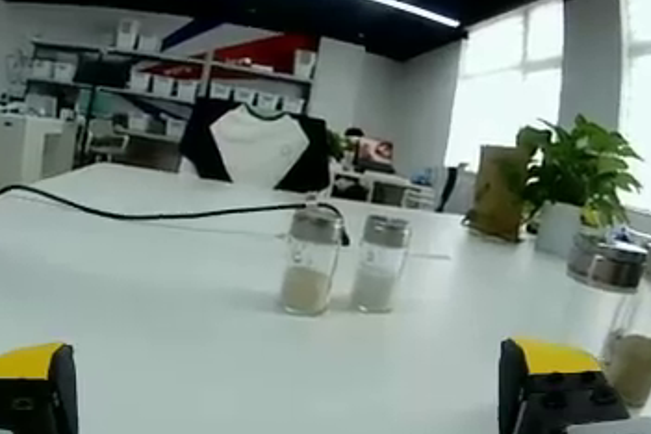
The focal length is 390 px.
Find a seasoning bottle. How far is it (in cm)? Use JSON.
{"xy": [318, 227], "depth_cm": 32.9}
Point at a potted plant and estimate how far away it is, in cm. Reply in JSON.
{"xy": [577, 175], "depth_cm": 76.2}
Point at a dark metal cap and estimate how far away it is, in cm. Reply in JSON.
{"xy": [605, 264], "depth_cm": 17.0}
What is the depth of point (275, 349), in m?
0.257
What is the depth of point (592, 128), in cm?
76.7
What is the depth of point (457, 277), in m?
0.516
